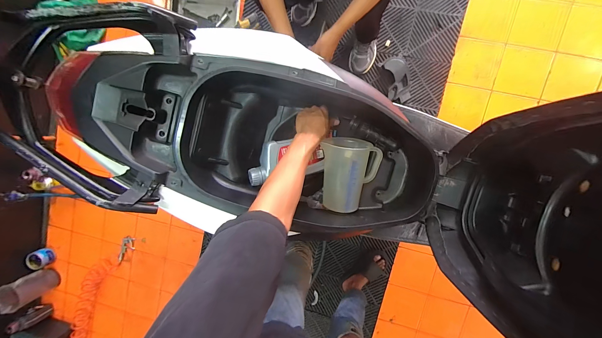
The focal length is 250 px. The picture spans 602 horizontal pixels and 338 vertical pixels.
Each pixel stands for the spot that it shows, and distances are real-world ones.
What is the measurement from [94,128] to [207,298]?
0.430 metres

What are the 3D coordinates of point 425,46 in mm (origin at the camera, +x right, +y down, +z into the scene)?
(551, -544, 1129)

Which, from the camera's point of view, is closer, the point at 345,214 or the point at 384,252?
the point at 345,214

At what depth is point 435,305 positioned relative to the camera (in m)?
1.220

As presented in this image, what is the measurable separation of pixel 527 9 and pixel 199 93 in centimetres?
135.5

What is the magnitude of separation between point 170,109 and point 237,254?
371 mm

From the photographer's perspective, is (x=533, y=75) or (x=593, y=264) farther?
(x=533, y=75)

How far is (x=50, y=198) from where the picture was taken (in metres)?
1.373

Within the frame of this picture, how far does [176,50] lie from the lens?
468 millimetres

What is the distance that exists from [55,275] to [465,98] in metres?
2.344

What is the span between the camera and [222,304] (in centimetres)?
24.7

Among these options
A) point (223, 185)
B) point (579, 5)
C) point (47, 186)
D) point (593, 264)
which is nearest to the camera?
point (593, 264)

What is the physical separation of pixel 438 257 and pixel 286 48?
1.821 feet

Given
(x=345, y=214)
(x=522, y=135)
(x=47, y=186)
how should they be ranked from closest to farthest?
(x=522, y=135) < (x=345, y=214) < (x=47, y=186)

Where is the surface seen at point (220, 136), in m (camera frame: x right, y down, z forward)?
(-0.183, -0.073, 0.578)

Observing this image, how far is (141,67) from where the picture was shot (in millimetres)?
454

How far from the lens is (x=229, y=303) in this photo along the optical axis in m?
0.252

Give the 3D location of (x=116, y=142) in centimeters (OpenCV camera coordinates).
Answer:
(-35.1, -5.1, 48.5)

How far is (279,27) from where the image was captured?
0.785 m

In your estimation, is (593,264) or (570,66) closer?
(593,264)

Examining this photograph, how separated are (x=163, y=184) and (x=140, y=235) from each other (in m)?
1.095

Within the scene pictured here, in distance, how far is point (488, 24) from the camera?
1.064 metres

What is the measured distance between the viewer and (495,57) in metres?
1.081
